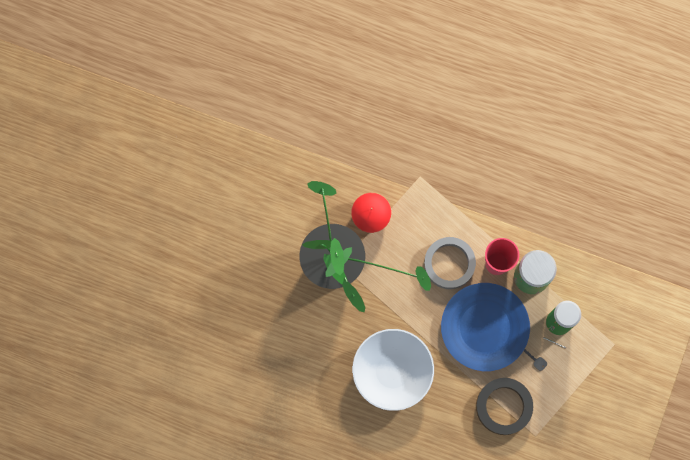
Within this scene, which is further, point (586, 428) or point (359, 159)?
point (359, 159)

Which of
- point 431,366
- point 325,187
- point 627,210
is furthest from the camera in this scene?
point 627,210

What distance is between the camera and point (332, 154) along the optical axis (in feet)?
13.721

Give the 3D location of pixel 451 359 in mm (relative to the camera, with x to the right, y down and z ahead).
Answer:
(215, 263, 3214)

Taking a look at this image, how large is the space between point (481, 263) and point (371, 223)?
0.246 m

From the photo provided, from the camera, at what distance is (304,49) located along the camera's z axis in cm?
423.4

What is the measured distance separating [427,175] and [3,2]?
4.027 ft

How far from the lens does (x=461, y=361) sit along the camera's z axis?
3.196 metres

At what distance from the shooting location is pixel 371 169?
4174mm

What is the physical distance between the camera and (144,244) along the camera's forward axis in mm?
3257

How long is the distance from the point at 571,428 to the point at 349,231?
0.599 meters

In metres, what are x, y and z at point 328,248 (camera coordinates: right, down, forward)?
(-0.031, 0.035, 3.054)

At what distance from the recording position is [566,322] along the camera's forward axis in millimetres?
3093

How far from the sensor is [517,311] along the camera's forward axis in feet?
10.561

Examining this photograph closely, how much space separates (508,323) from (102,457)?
0.862 meters

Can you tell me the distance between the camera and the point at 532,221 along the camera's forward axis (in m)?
4.150

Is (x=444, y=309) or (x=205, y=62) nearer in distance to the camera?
(x=444, y=309)
